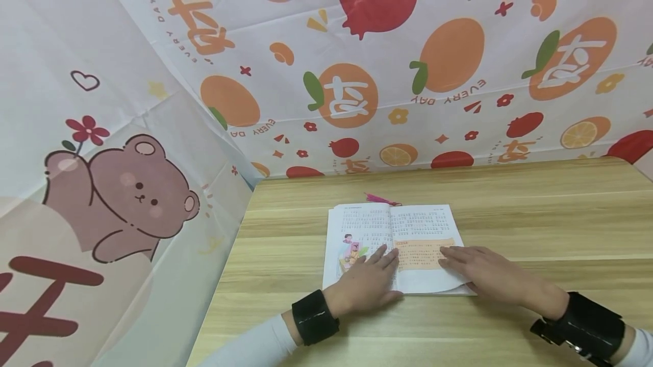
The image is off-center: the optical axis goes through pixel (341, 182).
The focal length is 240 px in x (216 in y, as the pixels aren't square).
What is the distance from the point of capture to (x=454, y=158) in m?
0.65

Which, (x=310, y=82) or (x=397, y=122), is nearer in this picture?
(x=310, y=82)

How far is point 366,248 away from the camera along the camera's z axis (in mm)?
515

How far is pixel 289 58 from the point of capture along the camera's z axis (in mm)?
422

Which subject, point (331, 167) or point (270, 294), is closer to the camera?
point (270, 294)

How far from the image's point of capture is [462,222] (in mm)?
560

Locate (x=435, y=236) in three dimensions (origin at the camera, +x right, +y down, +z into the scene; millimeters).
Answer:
(205, 130, 524)

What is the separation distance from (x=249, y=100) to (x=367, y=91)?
0.24m

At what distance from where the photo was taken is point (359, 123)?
1.768ft

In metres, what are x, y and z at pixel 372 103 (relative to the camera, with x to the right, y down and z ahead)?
(0.064, -0.182, 0.501)

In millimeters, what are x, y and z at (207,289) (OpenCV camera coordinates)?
(-270, 239, 483)

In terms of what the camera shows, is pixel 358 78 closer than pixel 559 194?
Yes

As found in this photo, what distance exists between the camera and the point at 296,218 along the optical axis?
23.68 inches

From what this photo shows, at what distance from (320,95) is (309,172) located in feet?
0.91

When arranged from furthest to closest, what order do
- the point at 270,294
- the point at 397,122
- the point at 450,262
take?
1. the point at 397,122
2. the point at 270,294
3. the point at 450,262

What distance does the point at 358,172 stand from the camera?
71.7 centimetres

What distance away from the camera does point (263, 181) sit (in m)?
0.72

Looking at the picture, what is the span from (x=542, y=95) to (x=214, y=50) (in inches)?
25.00

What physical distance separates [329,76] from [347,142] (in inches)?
7.03

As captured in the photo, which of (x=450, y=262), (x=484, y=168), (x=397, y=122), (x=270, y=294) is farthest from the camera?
(x=484, y=168)

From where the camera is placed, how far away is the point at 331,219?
58.1cm

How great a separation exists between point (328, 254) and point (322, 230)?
0.07 m

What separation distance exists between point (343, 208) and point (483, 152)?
401 mm
